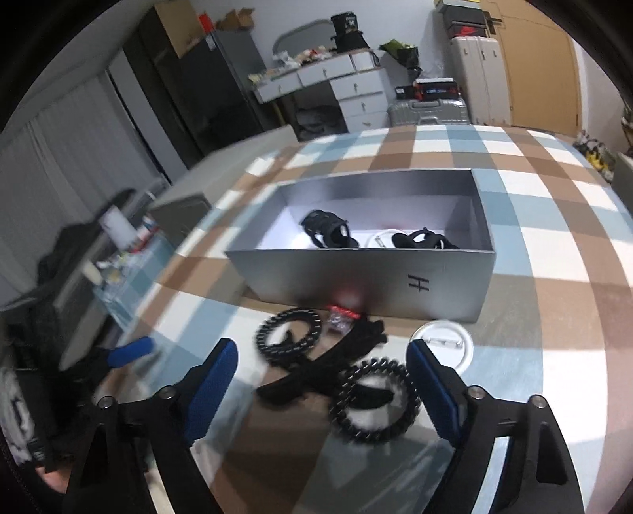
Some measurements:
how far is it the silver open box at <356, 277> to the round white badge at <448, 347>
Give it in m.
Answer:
0.073 m.
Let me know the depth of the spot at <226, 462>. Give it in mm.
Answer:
121 mm.
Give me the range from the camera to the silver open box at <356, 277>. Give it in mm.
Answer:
143 mm.
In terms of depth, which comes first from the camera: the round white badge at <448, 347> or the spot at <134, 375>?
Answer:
The round white badge at <448, 347>.
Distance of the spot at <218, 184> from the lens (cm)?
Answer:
44.5 cm.
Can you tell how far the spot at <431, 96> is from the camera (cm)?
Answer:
94.8 cm.
